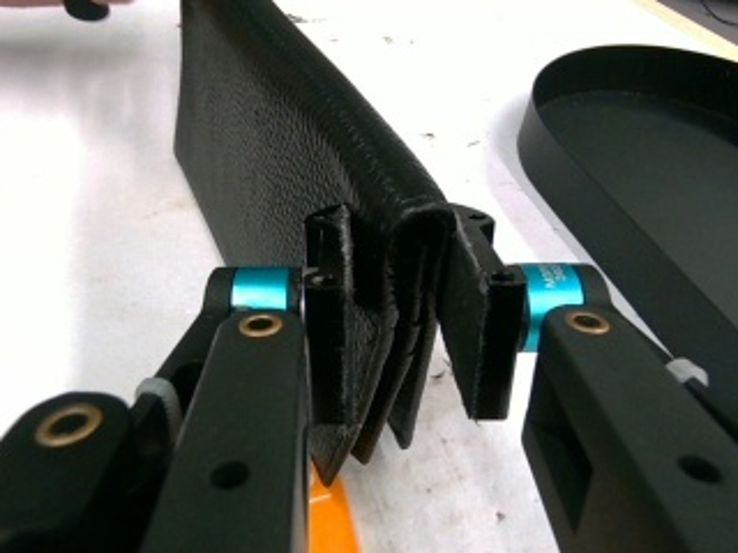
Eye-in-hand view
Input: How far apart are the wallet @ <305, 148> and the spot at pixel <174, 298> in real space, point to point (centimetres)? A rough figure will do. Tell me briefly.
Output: Looks like 9 cm.
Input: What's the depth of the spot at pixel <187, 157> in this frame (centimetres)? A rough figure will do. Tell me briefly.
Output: About 23 cm.
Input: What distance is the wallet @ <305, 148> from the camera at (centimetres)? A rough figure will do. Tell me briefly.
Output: 13 cm, roughly.
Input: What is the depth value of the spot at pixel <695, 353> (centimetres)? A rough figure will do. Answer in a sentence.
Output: I'd say 18 cm.
